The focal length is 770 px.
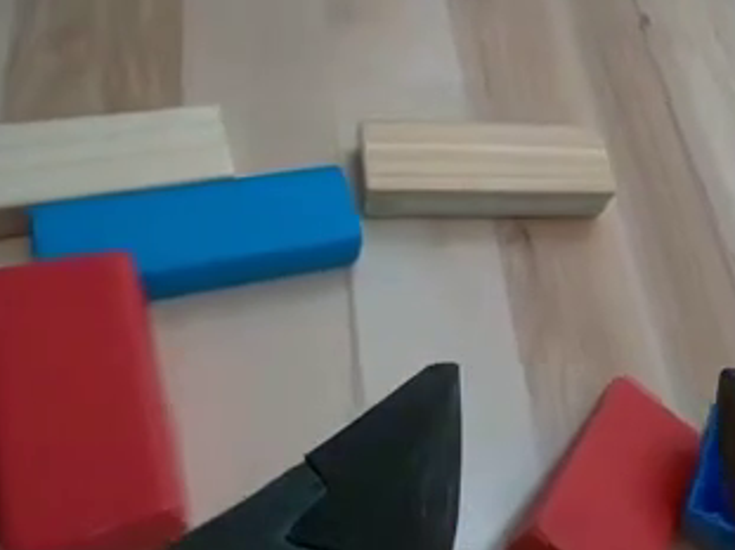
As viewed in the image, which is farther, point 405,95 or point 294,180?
point 405,95

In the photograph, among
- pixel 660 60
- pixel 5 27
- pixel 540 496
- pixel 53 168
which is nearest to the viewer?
pixel 540 496

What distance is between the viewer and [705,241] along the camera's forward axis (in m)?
0.235

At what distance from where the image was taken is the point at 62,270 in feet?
0.582

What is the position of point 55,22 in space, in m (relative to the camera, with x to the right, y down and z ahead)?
(-0.090, -0.075, 0.248)

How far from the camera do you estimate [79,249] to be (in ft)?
0.645

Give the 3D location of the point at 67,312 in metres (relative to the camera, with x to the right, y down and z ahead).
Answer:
(-0.060, 0.008, 0.173)

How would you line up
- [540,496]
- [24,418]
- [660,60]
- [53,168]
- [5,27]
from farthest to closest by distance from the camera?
1. [660,60]
2. [5,27]
3. [53,168]
4. [540,496]
5. [24,418]

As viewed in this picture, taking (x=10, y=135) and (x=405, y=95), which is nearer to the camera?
(x=10, y=135)

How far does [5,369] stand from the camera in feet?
0.546

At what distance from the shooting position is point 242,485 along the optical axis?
0.188 meters

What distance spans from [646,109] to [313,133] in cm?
11.7

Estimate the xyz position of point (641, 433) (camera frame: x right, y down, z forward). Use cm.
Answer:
(7.1, 4.2, 19.1)

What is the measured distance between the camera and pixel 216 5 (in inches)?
10.19

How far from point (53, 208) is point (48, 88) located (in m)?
0.053

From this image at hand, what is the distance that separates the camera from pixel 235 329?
20.6cm

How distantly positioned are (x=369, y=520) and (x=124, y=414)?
106mm

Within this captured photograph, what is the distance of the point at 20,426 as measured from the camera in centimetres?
16.1

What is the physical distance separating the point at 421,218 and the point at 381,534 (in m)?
0.162

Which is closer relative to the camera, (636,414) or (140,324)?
(140,324)

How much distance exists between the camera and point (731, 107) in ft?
0.869

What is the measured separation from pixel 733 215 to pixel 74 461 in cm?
20.3
